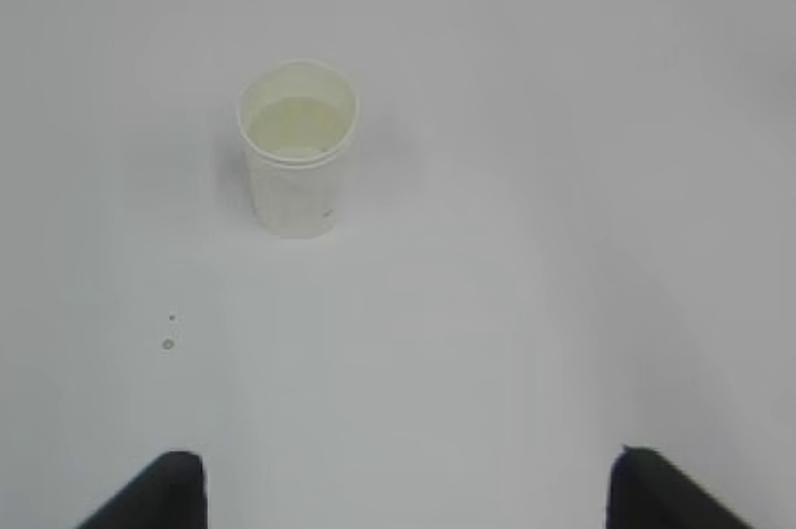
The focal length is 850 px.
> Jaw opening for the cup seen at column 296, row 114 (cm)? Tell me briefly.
About 5.4 centimetres.
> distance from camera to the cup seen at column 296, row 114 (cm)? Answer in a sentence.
The camera is 51.9 centimetres from the cup seen at column 296, row 114.
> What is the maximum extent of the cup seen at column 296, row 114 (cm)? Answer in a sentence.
It measures roughly 10.5 centimetres.
